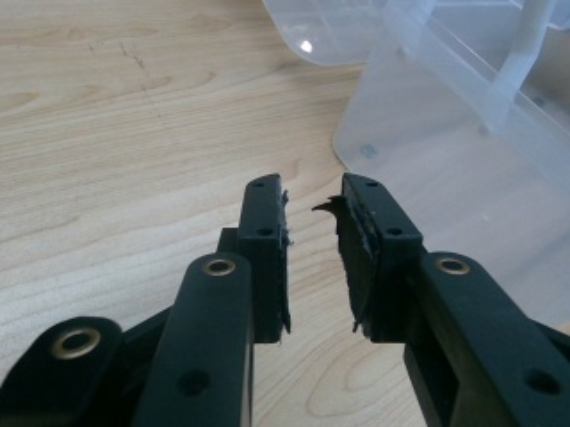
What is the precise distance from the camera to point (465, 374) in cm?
5.6

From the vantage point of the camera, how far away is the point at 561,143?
14.6 centimetres

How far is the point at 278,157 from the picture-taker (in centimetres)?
25.1

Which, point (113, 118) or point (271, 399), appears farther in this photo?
point (113, 118)

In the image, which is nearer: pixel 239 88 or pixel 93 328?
pixel 93 328

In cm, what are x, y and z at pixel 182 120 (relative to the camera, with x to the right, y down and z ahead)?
(-6.6, -6.0, 24.8)

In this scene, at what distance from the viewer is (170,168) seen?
22.2 centimetres

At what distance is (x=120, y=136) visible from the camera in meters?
0.23

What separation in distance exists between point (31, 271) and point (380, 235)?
6.24 inches

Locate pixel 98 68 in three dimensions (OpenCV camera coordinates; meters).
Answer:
(-0.124, -0.097, 0.255)

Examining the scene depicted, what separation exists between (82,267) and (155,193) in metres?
0.05

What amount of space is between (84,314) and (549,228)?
202 mm

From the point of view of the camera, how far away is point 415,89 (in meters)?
0.20

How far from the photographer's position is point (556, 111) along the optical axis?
40.5 centimetres

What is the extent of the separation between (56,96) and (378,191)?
21.7 cm

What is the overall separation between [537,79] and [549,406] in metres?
0.50

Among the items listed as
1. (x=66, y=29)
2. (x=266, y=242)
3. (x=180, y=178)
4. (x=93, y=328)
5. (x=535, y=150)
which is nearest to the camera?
(x=93, y=328)

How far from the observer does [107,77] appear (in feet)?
0.83

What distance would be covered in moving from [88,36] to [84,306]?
0.671 ft

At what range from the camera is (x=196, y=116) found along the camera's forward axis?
25.3 centimetres

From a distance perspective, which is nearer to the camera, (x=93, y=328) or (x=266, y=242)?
(x=93, y=328)

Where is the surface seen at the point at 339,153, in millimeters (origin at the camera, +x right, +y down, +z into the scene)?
(37, -40, 262)

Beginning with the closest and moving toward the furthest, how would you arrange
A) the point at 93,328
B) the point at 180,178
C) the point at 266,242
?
the point at 93,328, the point at 266,242, the point at 180,178
